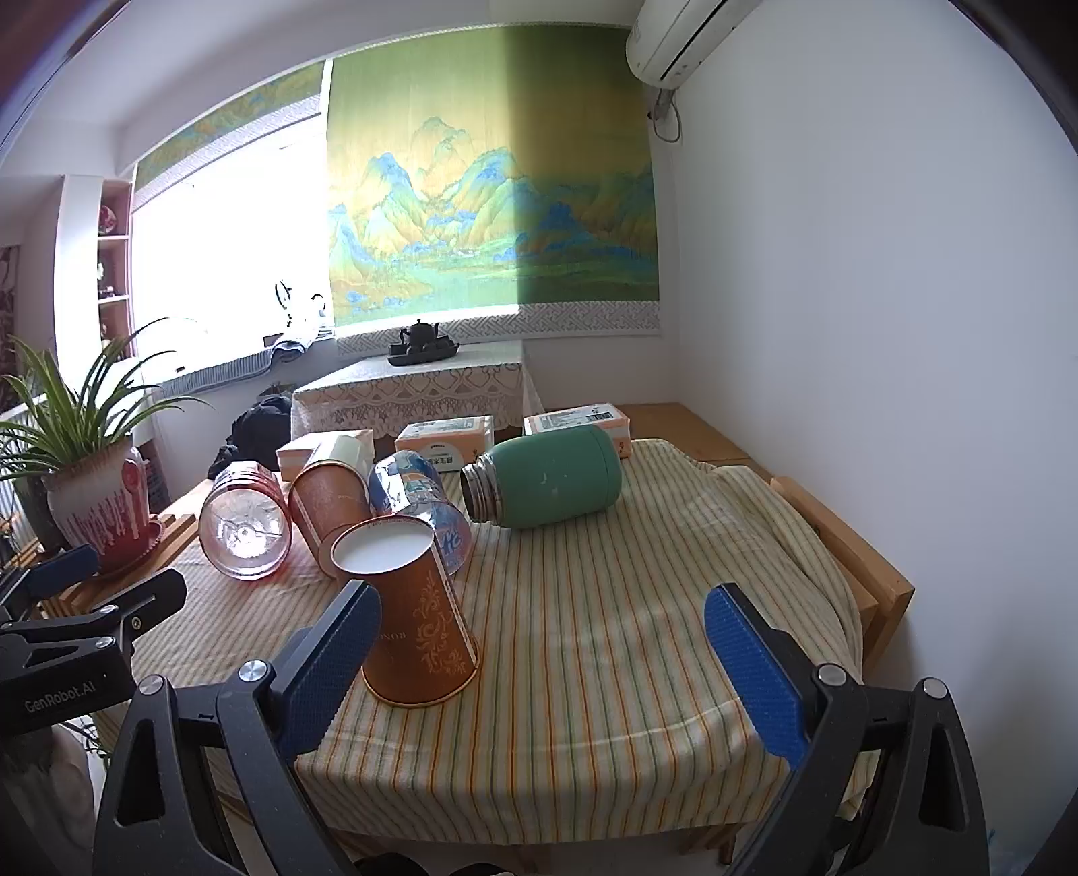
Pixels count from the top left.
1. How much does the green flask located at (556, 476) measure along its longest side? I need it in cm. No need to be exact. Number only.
13
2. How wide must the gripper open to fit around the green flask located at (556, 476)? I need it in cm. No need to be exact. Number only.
7
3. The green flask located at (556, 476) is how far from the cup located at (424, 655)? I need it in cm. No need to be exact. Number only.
18
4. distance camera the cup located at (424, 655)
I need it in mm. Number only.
180
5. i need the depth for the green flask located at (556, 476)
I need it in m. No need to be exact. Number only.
0.32
